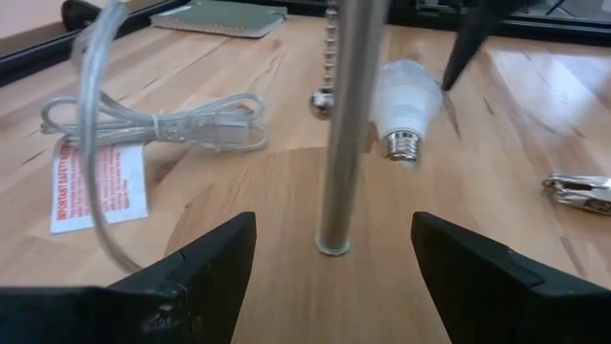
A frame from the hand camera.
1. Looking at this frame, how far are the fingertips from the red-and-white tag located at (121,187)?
I estimate 140 mm.
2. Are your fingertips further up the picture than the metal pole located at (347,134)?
No.
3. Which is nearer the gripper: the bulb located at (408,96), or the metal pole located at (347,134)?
The nearer one: the metal pole.
